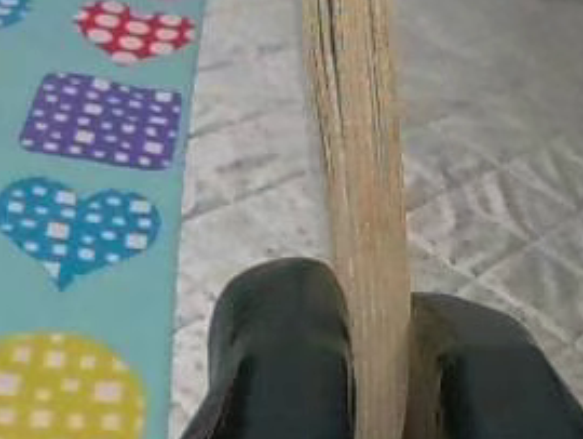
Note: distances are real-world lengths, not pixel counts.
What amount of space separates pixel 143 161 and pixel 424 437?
70.8 centimetres

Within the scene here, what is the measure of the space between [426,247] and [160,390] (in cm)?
28.9

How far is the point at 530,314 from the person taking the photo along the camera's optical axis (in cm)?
71.7

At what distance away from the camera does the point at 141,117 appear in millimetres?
818

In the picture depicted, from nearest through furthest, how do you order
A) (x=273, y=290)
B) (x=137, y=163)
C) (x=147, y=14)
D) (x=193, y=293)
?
(x=273, y=290) → (x=193, y=293) → (x=137, y=163) → (x=147, y=14)

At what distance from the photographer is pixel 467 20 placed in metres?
1.193

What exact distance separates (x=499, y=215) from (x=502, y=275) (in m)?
0.092

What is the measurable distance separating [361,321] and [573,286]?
2.347 feet

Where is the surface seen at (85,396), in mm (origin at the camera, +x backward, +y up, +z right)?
(-554, -112, -130)

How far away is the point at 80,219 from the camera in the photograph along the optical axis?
68.7cm

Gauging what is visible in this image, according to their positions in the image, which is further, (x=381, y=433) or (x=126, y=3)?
(x=126, y=3)

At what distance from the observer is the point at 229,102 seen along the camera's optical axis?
87.9 centimetres

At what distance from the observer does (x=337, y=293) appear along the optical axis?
0.088 metres

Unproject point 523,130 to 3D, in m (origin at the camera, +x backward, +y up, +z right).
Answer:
(-0.974, 0.098, 0.258)

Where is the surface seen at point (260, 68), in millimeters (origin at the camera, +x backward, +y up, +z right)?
(-949, 162, -33)

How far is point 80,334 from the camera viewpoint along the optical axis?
1.956ft

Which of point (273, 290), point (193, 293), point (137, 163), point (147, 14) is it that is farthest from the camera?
point (147, 14)

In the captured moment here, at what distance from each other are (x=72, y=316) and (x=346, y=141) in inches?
21.07

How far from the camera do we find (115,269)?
0.654 m

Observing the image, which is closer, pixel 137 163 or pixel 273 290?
pixel 273 290

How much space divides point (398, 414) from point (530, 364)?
0.058 feet

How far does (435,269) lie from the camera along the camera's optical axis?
74.1 cm

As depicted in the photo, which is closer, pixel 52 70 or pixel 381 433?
pixel 381 433
